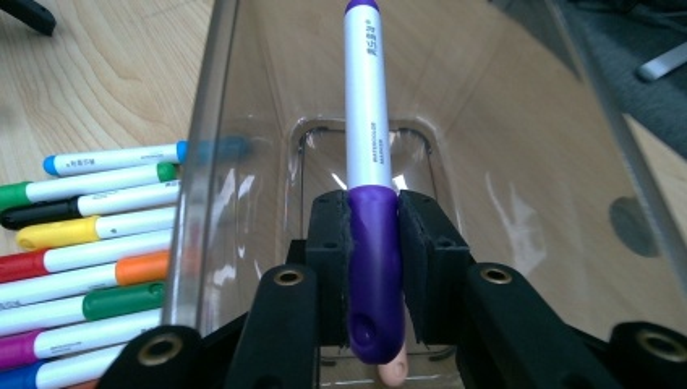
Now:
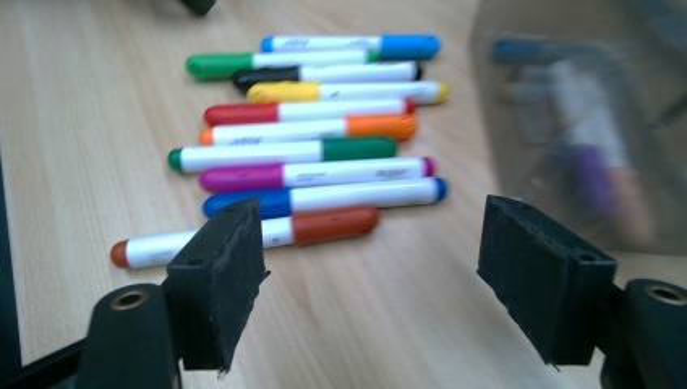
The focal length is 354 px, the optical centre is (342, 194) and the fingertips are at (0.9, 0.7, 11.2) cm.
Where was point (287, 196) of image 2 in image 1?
[35, 375]
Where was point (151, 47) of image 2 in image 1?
out of view
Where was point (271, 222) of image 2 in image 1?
out of view
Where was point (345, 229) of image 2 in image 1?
out of view
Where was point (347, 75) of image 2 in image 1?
[131, 203]
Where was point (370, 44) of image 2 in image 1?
[164, 157]
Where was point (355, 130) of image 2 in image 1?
[128, 277]
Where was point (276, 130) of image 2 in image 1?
[38, 287]
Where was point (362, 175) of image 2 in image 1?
[125, 336]
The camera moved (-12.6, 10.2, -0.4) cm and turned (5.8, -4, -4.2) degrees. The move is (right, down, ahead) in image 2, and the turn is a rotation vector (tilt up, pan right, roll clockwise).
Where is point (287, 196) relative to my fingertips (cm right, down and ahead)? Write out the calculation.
Same point in image 1: (35, 375)
Lens distortion: small
With the camera's turn undone = (35, 375) rotated by (-5.8, 4, 4.2) degrees = (48, 388)
Disparity in x = 48 - 287 = -239 px
Pixels from centre = 48 - 342 = -294 px
Depth = (focal length * move right - pixels from centre * move ahead) / disparity = (354 * (-12.6) - (-294) * (-0.4)) / (-239) = (-4460.4 - 117.6) / (-239) = -4578 / (-239) = 19.2 cm
Right of the camera = (x - centre x) * depth / focal length = (287 - 342) * 19.2 / 354 = -3.0 cm
Down from the camera = (y - centre y) * depth / focal length = (196 - 194) * 19.2 / 354 = 0.1 cm
Offset = (right, down, depth) - fingertips = (-3.0, 0.1, 19.2) - (0.9, 0.7, 11.2) = (-3.9, -0.6, 8.0) cm
Between the fingers? no
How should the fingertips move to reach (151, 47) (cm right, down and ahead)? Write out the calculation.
Same point in image 1: out of view, so can't triangulate
Estimated depth ~ 26.7 cm
Right of the camera ~ -14.6 cm
Down from the camera ~ -11.2 cm
Offset = (right, down, depth) - fingertips = (-14.6, -11.2, 26.7) - (0.9, 0.7, 11.2) = (-15.5, -11.9, 15.5) cm
Between the fingers? no
